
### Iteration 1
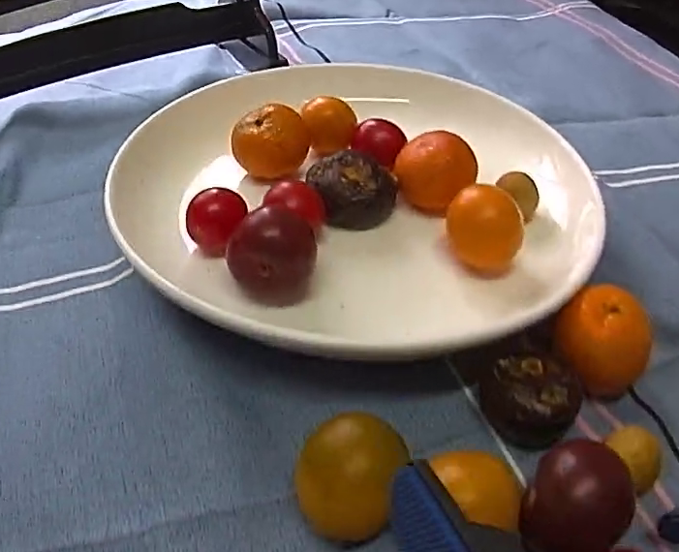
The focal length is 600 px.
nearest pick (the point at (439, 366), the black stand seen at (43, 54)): the point at (439, 366)
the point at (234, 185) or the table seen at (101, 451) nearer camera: the table seen at (101, 451)
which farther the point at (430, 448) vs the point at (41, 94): the point at (41, 94)

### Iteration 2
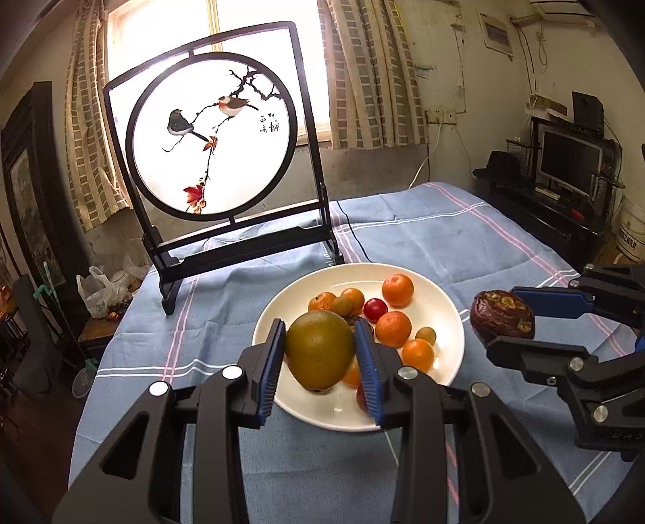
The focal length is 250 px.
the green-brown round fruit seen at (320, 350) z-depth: 4.2 inches

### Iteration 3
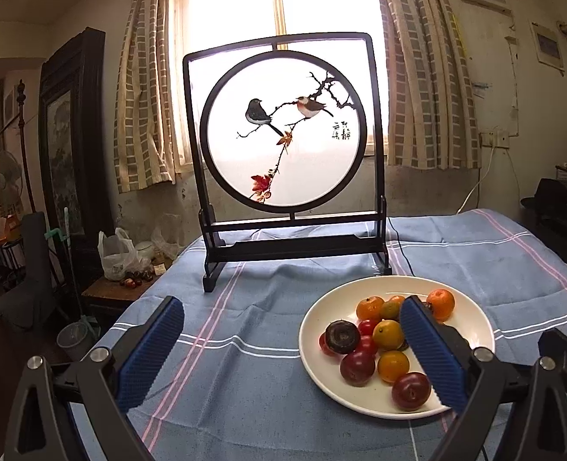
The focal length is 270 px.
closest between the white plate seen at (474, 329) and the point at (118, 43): the white plate seen at (474, 329)
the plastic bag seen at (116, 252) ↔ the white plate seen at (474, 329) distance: 53.2 inches
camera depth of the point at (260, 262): 22.5 inches
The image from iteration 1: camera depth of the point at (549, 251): 11.3 inches
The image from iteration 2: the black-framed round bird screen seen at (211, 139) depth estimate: 13.5 inches
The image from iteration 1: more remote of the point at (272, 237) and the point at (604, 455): the point at (272, 237)
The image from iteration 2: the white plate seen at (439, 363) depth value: 9.5 inches
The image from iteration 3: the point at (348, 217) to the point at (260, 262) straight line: 8.3 inches
